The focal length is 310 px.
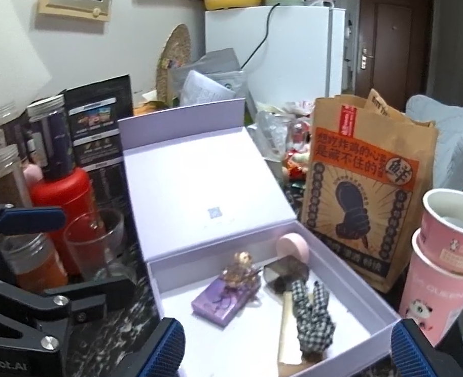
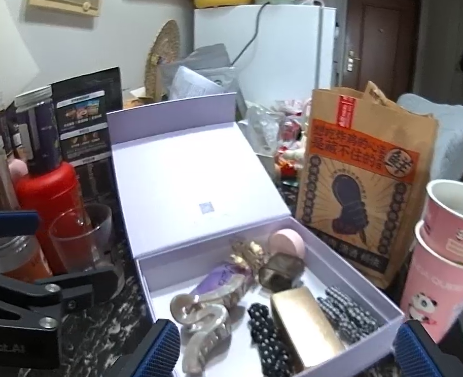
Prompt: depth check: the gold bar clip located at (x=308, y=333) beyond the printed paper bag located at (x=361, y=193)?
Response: no

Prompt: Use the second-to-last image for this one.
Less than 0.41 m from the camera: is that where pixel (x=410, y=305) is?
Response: yes

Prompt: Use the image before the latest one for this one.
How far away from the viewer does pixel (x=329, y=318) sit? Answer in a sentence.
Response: Pixel (x=329, y=318) is at a depth of 0.269 m.

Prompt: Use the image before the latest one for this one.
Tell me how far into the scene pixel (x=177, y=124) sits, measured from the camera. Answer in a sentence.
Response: As far as I can tell, pixel (x=177, y=124) is 0.520 m from the camera.

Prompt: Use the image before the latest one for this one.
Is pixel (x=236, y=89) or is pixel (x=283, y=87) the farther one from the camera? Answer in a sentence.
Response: For pixel (x=236, y=89) versus pixel (x=283, y=87), the deeper object is pixel (x=283, y=87).

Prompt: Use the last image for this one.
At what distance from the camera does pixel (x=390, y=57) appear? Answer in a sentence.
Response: From the lens, pixel (x=390, y=57) is about 3.200 m away.

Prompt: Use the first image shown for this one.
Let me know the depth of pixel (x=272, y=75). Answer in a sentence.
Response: The distance between the camera and pixel (x=272, y=75) comes out to 1.064 m.

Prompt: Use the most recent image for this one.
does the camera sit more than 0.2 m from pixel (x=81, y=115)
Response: yes

